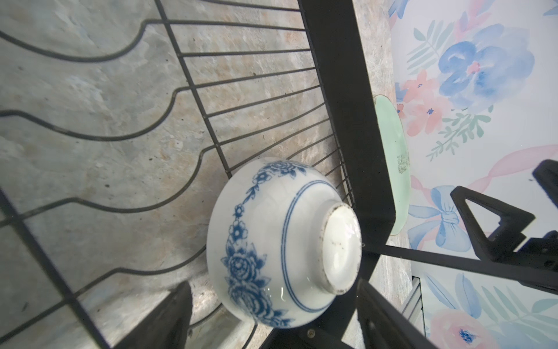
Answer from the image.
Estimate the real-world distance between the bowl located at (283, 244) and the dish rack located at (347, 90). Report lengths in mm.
177 millimeters.
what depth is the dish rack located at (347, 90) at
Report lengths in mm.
206 millimeters.
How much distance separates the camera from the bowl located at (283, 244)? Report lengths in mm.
96 millimeters.
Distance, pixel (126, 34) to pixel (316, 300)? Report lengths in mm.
184 millimeters.
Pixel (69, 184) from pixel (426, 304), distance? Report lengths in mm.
703 millimeters.
